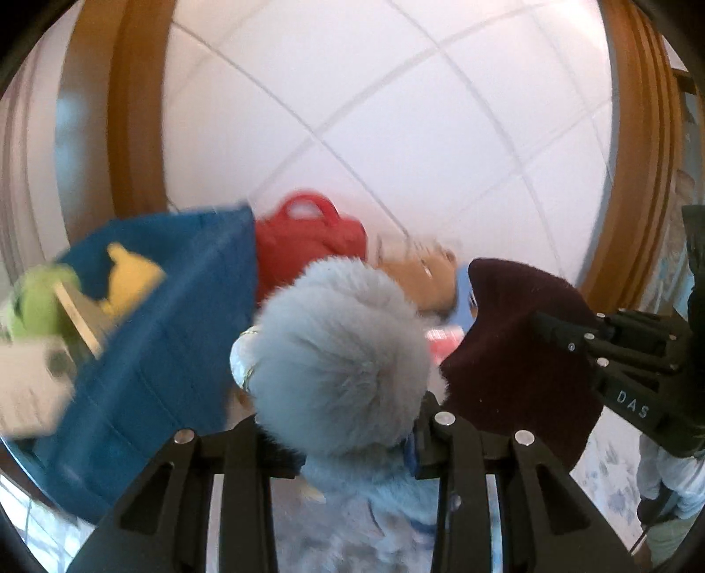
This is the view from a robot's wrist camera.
Question: How far does the blue bin at <176, 335> lie from the point of view of this shot?
A. 54 mm B. 112 mm C. 232 mm D. 26 mm
Answer: C

Question: Need depth of the grey fur plush toy at <339, 366> from the camera.
A. 157 mm B. 106 mm C. 71 mm
Answer: C

Question: Tell me the depth offset from the point at <417, 347> to the point at <254, 284>.
A. 168 mm B. 440 mm C. 272 mm D. 713 mm
Answer: B

Question: Find the distance between the grey fur plush toy at <339, 366> and the point at <366, 399>.
A. 13 mm B. 27 mm C. 57 mm
Answer: A

Question: distance the point at <136, 284> and the blue bin at <176, 335>
A. 143 mm B. 291 mm C. 591 mm
Answer: B

Question: Could you estimate how much farther the point at <566, 272> is from the camera than the point at <136, 284>?
A. 412 mm B. 247 mm
Answer: A

